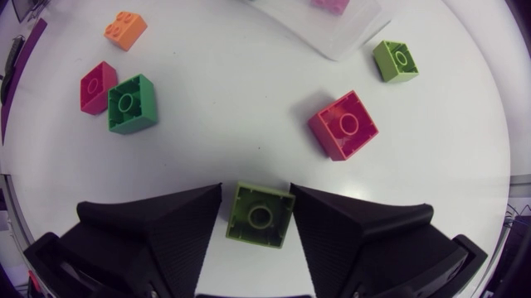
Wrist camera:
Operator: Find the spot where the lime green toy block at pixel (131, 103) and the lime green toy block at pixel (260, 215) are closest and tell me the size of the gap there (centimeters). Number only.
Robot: 6.6
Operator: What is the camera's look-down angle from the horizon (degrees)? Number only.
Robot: 84
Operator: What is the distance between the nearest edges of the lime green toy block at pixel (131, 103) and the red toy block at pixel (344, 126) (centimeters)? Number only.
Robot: 9.8
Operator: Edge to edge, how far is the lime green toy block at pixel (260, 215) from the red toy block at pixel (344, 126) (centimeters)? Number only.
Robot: 3.1
